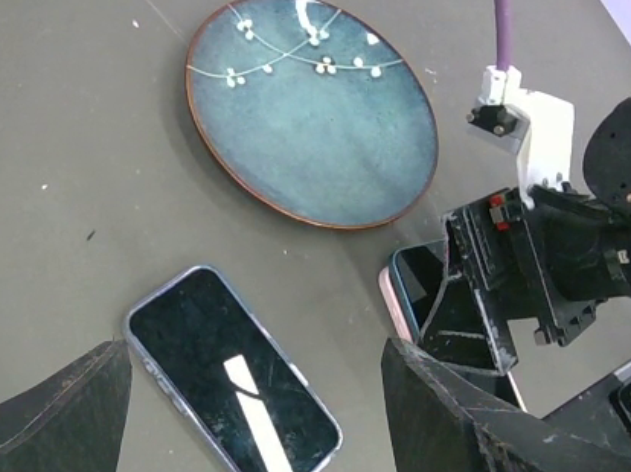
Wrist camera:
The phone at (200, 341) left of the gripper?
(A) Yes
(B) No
(A) Yes
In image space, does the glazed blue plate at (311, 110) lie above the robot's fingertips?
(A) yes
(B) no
(A) yes
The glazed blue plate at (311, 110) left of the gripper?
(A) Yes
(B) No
(B) No
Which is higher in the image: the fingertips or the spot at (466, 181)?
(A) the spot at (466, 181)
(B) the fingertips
(A) the spot at (466, 181)
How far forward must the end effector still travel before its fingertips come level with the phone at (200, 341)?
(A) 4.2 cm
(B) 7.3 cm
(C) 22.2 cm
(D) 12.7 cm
(D) 12.7 cm
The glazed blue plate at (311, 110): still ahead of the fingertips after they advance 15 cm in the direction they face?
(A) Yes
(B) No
(A) Yes
